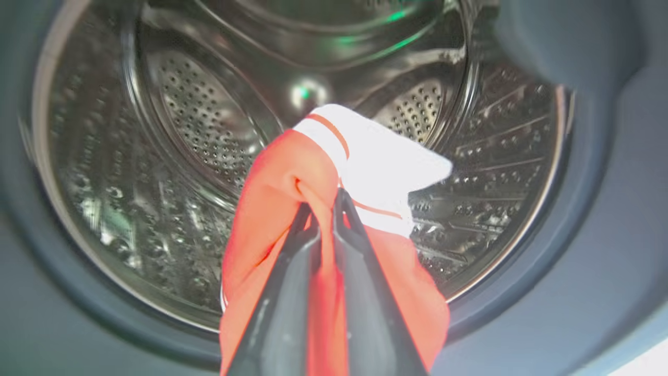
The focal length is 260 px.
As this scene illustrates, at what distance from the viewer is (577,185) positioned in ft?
0.491

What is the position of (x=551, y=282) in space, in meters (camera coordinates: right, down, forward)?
(0.149, 0.067, 0.169)

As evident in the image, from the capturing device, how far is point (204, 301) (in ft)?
0.795

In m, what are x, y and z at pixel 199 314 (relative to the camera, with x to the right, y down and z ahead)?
(-0.119, 0.118, 0.228)

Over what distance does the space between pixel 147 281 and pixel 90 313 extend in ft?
0.172

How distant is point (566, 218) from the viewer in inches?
6.34

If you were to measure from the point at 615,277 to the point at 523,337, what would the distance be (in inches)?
3.04

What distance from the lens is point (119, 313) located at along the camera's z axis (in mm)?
173

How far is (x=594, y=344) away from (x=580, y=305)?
2.1cm

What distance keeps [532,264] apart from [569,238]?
38 millimetres

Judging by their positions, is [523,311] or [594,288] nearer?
[594,288]

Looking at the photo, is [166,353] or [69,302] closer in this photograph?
[69,302]

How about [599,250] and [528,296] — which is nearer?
[599,250]

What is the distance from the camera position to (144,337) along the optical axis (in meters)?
0.181

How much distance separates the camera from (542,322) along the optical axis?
6.56 inches

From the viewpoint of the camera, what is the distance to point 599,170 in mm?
132

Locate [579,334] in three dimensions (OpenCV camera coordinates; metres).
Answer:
(0.146, 0.089, 0.143)

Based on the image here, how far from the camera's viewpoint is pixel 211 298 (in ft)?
0.821

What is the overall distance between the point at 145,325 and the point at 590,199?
0.306m

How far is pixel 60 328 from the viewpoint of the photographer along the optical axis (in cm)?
13.0

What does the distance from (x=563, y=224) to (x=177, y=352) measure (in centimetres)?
29.2
